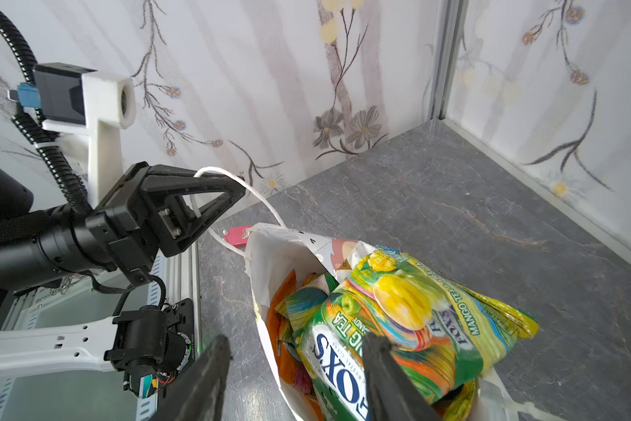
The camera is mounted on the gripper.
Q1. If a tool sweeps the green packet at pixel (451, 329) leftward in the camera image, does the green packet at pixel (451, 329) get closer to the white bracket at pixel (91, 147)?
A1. Yes.

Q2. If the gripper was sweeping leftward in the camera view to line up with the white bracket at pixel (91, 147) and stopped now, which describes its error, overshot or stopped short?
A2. Stopped short.

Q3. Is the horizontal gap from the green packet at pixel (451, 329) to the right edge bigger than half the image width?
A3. No.

